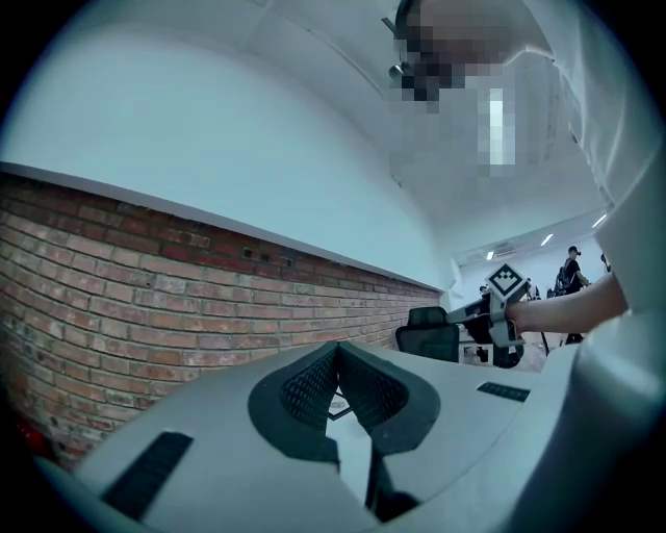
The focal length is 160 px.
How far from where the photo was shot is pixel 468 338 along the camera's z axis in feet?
3.956

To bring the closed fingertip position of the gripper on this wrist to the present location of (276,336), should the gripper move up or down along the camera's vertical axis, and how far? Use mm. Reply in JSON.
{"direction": "down", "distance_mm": 237}

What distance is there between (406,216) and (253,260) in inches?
70.46

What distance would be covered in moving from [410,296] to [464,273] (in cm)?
474.9

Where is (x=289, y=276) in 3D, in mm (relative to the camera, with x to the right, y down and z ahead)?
(-205, 49, 700)

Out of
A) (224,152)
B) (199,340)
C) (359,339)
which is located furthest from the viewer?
(359,339)

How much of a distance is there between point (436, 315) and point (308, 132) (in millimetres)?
1627

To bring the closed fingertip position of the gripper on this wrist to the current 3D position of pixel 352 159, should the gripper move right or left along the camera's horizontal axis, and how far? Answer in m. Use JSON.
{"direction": "right", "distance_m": 0.138}

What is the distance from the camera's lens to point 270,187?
0.573m

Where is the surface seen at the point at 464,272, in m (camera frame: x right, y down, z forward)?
(4.548, 0.227, 4.584)

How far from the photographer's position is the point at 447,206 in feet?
9.381

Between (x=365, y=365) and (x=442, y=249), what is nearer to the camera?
(x=365, y=365)

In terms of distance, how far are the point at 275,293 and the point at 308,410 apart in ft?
2.009

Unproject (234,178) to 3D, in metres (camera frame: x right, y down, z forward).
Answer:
(-0.364, -0.319, 0.473)

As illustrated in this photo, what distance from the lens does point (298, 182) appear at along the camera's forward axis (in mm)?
687

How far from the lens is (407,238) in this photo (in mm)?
1583

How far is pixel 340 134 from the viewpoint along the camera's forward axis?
116.1 centimetres

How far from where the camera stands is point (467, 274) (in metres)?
4.519

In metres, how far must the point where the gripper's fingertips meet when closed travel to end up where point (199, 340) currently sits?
0.574

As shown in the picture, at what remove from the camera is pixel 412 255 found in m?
1.588

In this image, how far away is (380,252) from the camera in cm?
107.7

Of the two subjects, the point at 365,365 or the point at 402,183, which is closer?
the point at 365,365

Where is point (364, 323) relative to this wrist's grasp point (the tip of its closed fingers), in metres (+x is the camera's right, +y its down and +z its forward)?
(0.187, 0.321, 0.867)

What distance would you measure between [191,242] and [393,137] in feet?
7.671

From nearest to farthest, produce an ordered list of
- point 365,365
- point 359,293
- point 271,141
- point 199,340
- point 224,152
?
point 365,365 < point 199,340 < point 224,152 < point 271,141 < point 359,293

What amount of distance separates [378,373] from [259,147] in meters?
0.852
